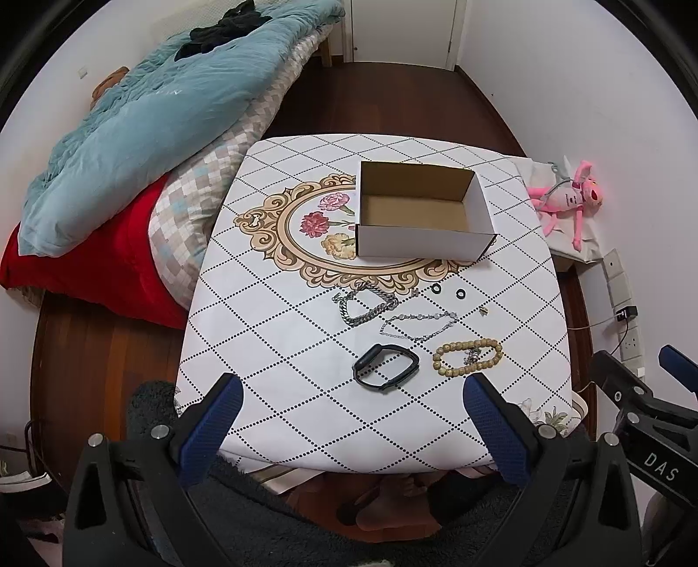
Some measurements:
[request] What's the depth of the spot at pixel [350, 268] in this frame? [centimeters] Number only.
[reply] 35.1
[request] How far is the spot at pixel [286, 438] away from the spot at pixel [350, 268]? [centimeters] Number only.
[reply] 22.8
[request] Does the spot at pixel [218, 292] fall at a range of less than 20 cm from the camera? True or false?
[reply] false
